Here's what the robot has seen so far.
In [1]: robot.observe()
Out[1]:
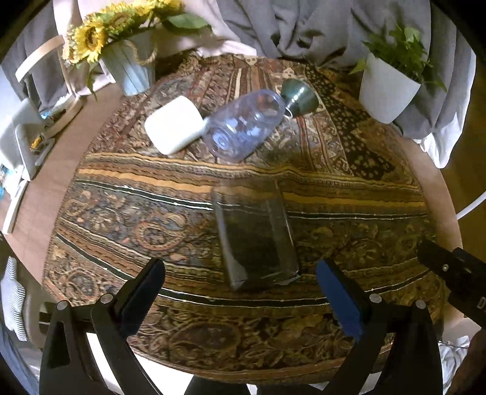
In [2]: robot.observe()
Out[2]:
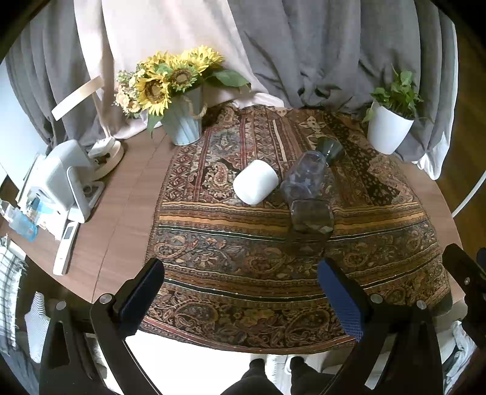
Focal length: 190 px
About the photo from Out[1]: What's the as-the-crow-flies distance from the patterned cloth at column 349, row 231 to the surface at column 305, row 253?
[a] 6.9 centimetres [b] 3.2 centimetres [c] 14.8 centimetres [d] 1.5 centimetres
a

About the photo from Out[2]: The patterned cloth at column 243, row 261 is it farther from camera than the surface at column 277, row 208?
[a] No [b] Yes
a

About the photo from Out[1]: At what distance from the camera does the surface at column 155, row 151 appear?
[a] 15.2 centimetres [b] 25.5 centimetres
b

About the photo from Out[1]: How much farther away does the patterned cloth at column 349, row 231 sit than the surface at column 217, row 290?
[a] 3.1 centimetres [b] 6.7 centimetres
a

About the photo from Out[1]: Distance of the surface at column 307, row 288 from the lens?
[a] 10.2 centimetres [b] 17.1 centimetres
b

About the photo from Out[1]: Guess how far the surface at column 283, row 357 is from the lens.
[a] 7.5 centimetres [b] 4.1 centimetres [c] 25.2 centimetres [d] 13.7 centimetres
d

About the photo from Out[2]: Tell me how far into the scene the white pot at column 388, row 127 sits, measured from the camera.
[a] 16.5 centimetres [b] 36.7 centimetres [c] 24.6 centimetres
b

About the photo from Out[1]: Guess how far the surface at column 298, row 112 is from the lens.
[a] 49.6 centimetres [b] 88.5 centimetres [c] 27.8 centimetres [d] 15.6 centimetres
c

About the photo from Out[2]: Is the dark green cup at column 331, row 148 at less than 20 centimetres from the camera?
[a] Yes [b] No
b

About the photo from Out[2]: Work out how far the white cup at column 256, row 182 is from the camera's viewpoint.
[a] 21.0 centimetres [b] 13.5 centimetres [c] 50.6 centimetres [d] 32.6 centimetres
d

